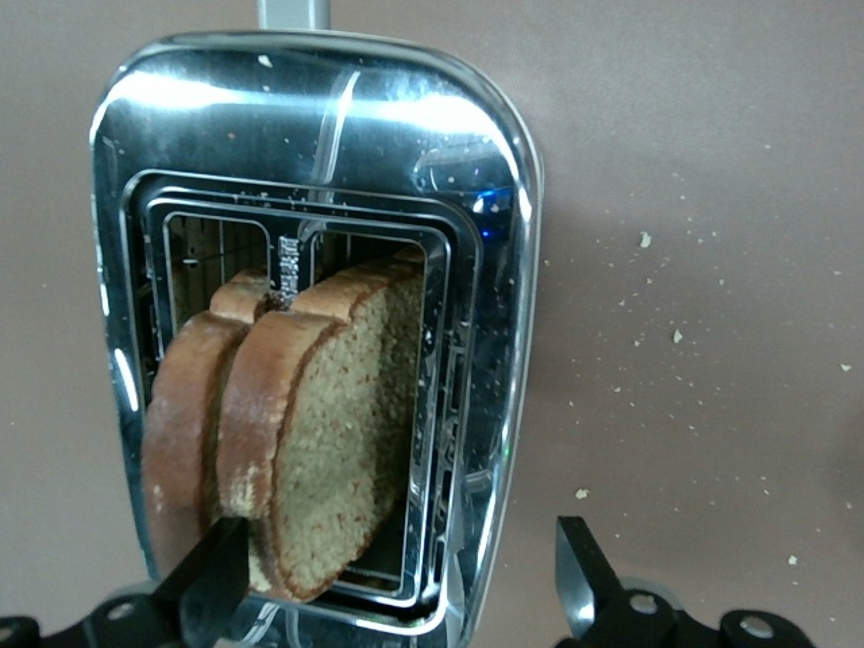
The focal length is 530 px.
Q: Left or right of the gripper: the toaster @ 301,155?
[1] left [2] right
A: 1
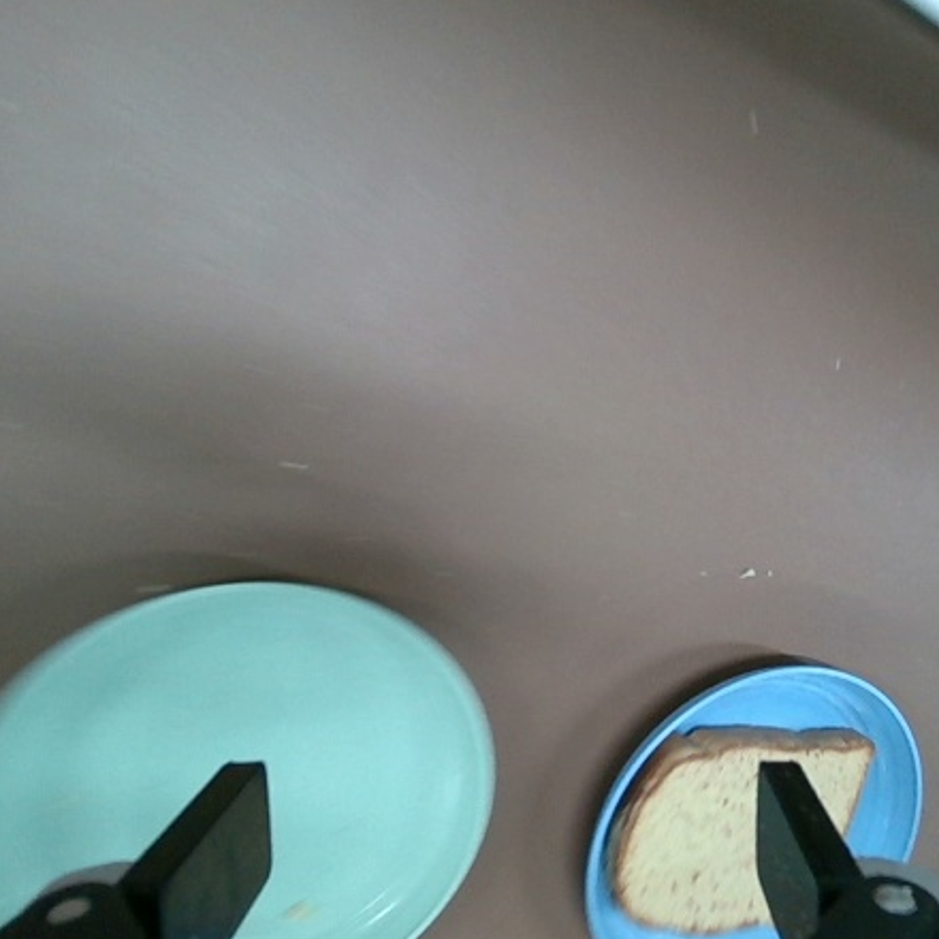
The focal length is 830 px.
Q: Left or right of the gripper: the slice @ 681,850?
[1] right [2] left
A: 1
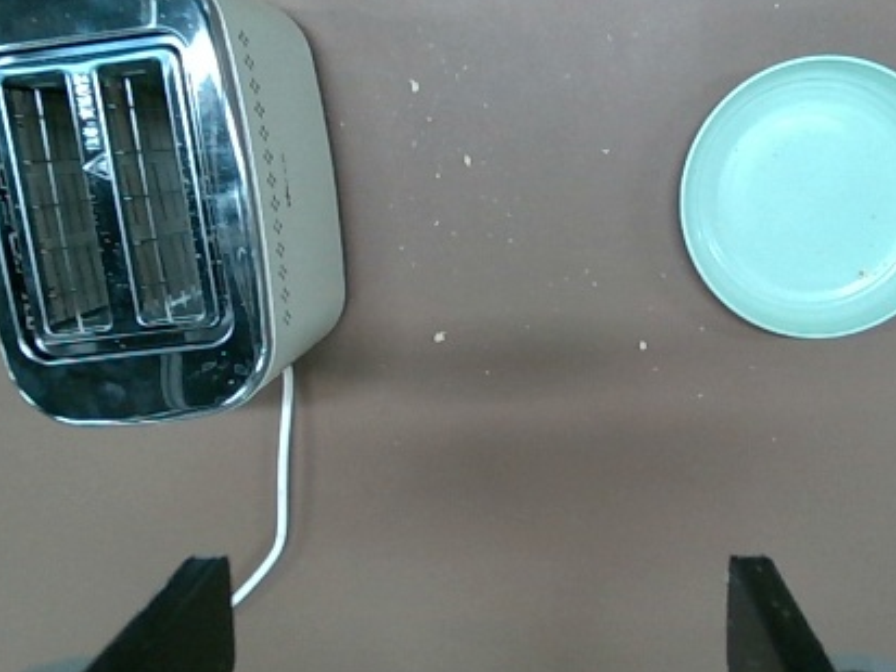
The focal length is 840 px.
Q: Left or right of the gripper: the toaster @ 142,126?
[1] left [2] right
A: 1
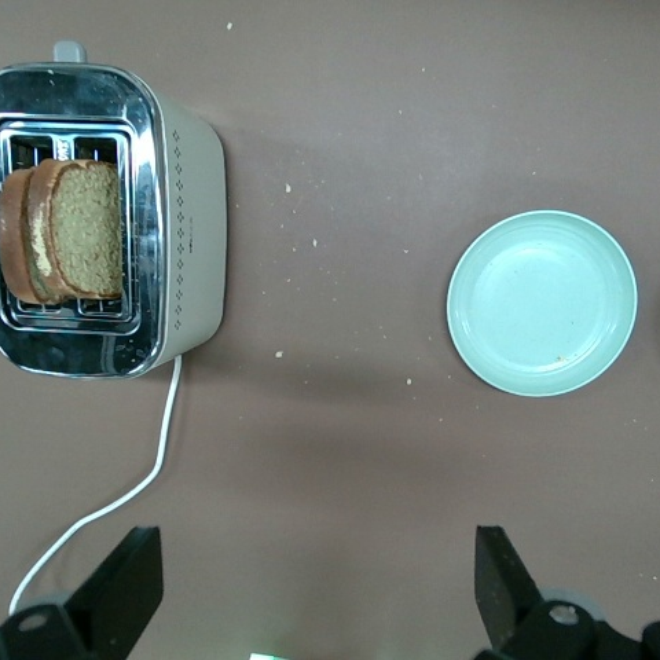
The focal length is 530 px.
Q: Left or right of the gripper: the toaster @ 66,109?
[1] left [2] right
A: 1
